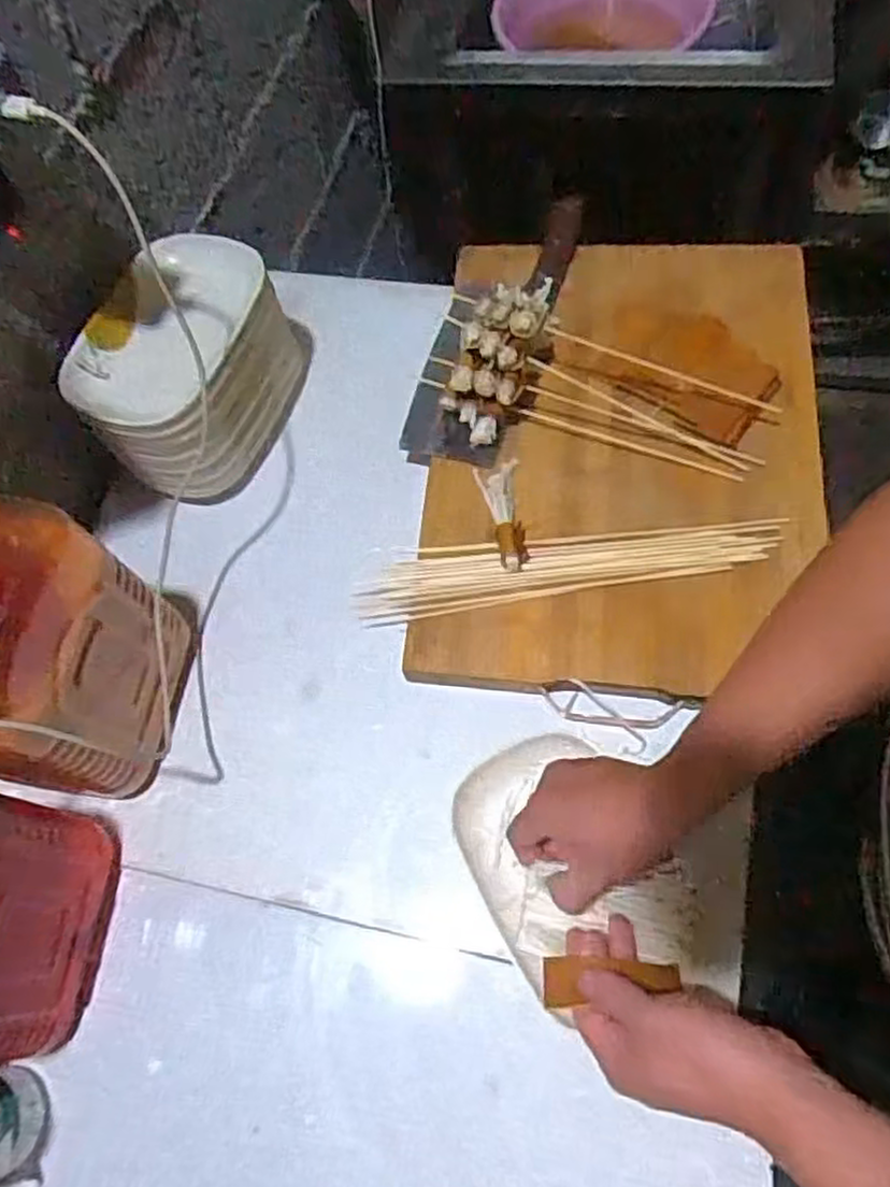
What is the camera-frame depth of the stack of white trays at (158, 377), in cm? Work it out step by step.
Edges: (263, 259), (115, 458)
True span across the line of sight ~ 22.3 cm
Apparent span = sqrt((263 - 115)**2 + (458 - 259)**2) = 248 px
Focal length ~ 790 px
Distance from the camera = focal length * true span / apparent span = 790 * 22.3 / 248 = 71.0 cm
